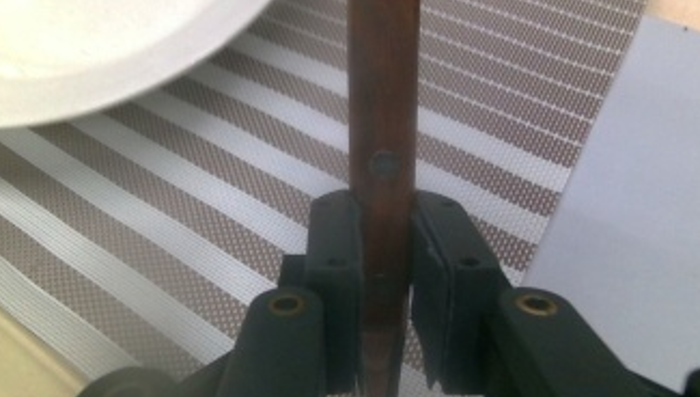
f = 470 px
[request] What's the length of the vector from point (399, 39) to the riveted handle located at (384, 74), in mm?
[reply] 6 mm
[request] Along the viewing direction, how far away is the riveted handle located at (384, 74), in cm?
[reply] Somewhere near 8 cm.
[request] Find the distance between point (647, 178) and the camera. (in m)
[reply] It's roughly 0.17 m from the lens.
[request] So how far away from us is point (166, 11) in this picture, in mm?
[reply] Close to 214 mm.
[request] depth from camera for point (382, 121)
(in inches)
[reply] Maybe 3 in.
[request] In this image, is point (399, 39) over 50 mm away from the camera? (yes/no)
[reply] yes
